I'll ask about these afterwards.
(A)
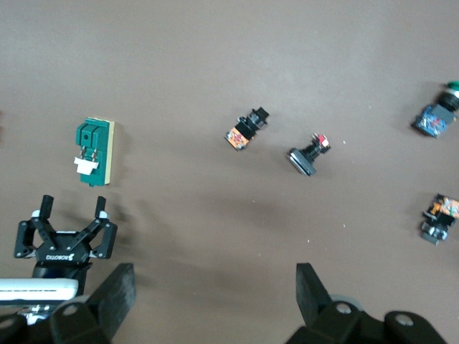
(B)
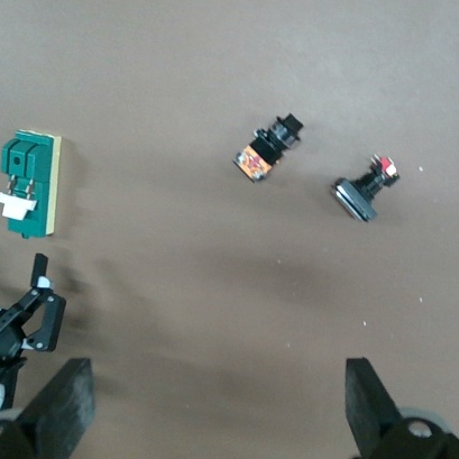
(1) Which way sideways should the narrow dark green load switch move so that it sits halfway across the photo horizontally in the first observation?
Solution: right
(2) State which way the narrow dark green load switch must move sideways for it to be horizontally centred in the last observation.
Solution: right
